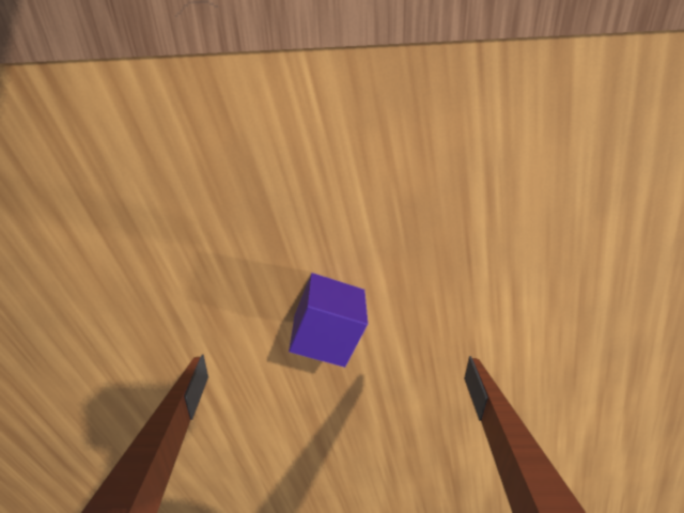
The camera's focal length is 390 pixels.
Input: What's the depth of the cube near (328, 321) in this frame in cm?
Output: 16.1 centimetres
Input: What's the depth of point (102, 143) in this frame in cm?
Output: 15.2 centimetres
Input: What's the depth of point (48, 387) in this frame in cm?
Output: 21.6 centimetres
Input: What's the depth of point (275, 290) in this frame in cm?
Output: 18.5 centimetres
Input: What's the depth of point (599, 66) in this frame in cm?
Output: 13.9 centimetres
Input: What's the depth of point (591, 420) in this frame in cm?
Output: 23.2 centimetres
